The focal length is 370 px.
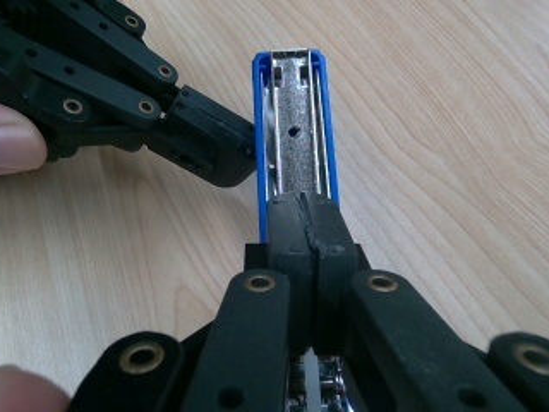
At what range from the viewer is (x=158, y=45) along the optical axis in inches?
8.48

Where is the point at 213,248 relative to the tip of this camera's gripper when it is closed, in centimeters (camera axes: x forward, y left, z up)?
(4.4, 3.3, -1.1)

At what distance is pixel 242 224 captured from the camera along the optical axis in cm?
16.1

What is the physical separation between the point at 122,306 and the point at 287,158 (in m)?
0.094

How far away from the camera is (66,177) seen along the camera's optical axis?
0.573 feet

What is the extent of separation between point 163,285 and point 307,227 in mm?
90

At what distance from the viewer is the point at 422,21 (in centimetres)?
21.9

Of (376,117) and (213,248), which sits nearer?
(213,248)

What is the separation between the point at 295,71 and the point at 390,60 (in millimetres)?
121

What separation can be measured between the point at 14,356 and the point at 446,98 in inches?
8.80

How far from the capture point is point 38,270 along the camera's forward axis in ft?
0.505

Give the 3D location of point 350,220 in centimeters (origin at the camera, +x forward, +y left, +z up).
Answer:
(16.1, -3.3, -0.6)

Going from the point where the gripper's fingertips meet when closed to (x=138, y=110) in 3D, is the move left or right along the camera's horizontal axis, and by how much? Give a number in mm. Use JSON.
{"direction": "left", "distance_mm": 50}

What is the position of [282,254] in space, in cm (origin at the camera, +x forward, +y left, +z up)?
(7.5, -0.2, -1.0)

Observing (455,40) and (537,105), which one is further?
(455,40)

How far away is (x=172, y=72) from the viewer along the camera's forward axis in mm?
131

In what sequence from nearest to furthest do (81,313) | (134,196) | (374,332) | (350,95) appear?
(374,332) < (81,313) < (134,196) < (350,95)

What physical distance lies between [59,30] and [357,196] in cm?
12.8

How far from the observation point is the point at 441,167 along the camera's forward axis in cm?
17.2

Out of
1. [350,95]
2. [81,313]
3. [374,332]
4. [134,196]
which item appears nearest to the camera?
[374,332]

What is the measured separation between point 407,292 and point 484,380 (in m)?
0.020

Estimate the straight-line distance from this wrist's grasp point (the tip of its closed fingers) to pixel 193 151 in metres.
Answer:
0.047

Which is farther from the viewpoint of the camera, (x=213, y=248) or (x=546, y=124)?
(x=546, y=124)

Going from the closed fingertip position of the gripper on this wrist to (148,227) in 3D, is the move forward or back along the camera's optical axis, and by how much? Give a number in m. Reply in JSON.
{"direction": "forward", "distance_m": 0.049}

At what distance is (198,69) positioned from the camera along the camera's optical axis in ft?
0.674

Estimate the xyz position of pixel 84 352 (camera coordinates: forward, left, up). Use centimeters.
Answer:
(13.9, 7.1, -5.5)

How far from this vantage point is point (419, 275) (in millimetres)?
149
